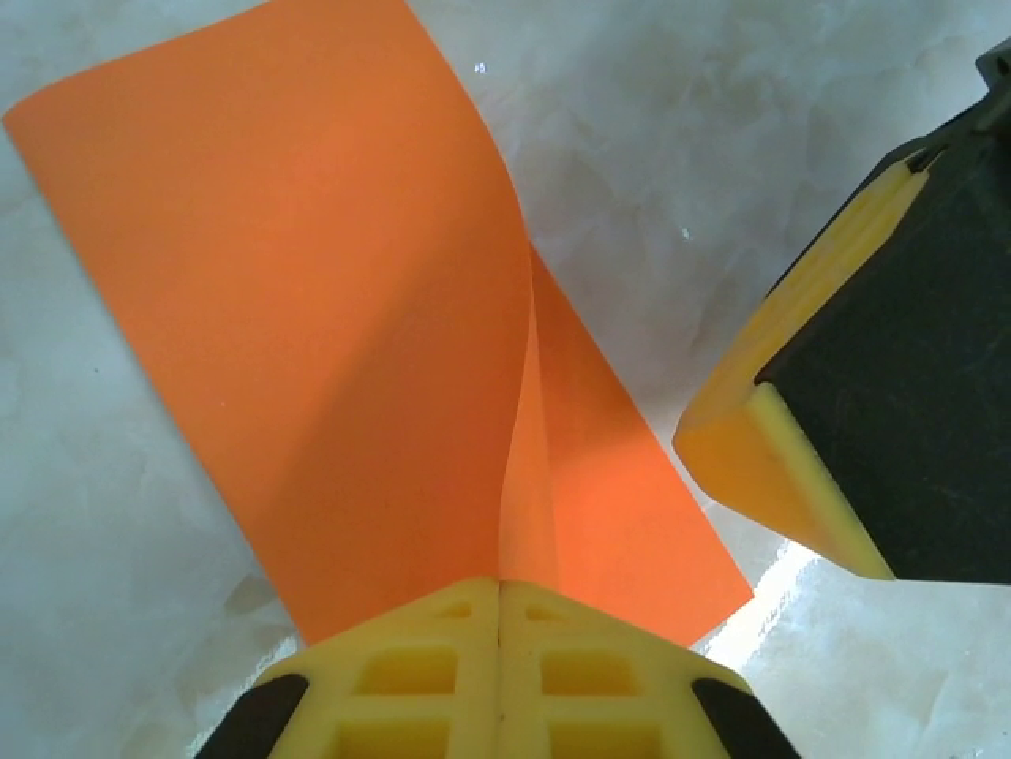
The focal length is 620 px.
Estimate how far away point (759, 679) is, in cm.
14.9
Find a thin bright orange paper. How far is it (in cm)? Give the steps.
Pixel: (275, 185)
Opposite edges: (201, 460), (542, 265)
Apparent span = √((542 − 201)² + (460 − 265)²) = 393 px
True span ≈ 9.2 cm
Distance = focal length × true span / apparent span = 620 × 9.2 / 393 = 14.5 cm
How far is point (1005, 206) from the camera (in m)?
0.067
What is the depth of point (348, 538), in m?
0.141
